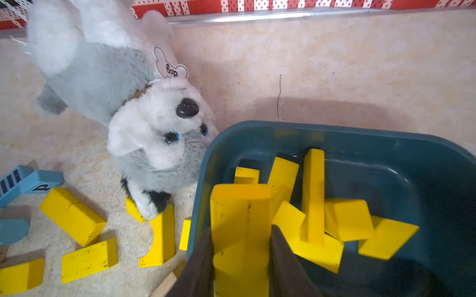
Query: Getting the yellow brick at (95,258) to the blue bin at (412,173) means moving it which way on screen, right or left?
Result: right
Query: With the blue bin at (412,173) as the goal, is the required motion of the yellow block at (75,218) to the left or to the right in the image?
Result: right
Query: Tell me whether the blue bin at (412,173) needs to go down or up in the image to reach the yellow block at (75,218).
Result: down
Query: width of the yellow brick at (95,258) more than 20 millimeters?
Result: yep
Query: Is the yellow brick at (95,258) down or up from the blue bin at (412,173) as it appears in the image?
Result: down
